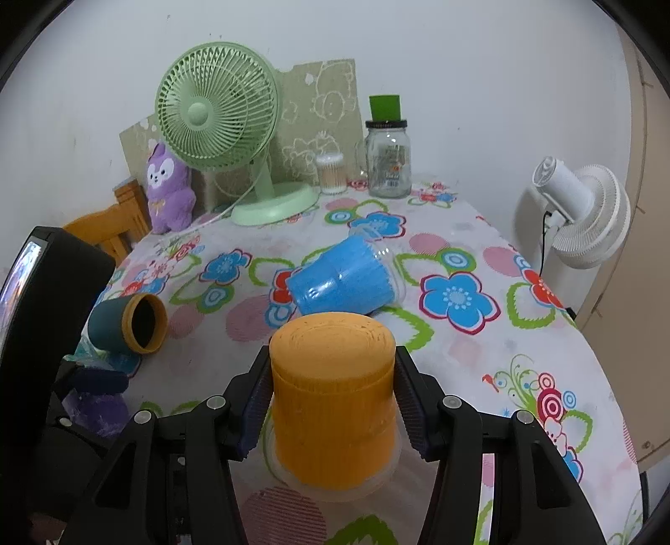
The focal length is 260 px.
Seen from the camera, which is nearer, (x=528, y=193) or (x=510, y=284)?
(x=510, y=284)

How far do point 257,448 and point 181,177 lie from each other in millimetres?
531

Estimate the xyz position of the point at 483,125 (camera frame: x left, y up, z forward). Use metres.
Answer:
(-0.363, 0.388, 0.454)

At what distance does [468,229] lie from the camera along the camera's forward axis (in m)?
0.33

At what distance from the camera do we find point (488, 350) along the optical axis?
7.08 inches

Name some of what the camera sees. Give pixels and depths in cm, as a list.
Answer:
- counter (460,348): 18.8 cm
- orange cup (333,403): 9.4 cm

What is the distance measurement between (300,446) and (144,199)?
0.70 m

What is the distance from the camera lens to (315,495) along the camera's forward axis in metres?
0.12

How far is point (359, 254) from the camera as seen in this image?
0.638 feet

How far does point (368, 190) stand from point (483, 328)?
0.37 m

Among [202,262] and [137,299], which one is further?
[202,262]

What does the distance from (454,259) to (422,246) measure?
0.148ft

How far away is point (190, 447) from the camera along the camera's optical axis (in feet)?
0.17

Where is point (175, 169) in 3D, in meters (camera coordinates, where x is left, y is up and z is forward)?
(0.335, 0.248, 0.432)

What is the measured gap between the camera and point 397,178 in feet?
1.33

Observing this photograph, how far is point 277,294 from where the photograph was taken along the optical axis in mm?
272

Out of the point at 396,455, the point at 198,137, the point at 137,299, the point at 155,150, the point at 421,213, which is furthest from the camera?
the point at 155,150

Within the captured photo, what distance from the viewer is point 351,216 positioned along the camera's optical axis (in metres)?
0.40
